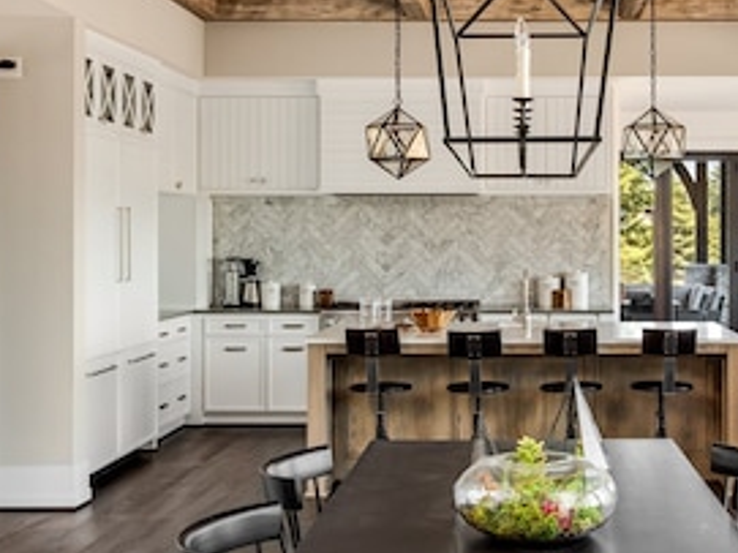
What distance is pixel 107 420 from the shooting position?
625 centimetres

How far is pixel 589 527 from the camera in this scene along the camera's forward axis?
2118 millimetres

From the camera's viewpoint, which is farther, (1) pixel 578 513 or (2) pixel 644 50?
(2) pixel 644 50

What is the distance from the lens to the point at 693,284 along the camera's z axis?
32.2 ft

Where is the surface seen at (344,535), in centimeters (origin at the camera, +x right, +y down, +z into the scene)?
(-5, 61, 234)

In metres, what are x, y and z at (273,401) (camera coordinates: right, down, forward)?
(-0.70, 0.96, 7.69)

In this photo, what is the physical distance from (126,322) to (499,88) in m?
3.23

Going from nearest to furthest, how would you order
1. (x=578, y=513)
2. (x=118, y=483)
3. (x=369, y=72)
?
(x=578, y=513) → (x=118, y=483) → (x=369, y=72)

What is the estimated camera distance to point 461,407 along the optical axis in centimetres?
578

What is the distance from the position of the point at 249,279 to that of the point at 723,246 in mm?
4994

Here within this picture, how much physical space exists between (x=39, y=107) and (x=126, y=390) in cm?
187

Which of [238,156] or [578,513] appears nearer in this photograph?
[578,513]

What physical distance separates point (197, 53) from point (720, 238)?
5.59m

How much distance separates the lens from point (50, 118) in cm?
571

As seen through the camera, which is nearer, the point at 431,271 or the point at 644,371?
the point at 644,371

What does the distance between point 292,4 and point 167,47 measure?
994mm

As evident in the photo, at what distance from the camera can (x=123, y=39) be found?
248 inches

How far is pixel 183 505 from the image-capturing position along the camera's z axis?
5.65 m

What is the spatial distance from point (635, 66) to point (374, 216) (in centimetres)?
242

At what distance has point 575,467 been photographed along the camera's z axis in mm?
2184

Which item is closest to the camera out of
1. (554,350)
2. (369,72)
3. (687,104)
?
(554,350)

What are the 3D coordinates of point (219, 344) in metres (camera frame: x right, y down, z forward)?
(-1.11, 0.52, 7.75)

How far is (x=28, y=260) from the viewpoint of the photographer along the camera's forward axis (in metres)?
5.74
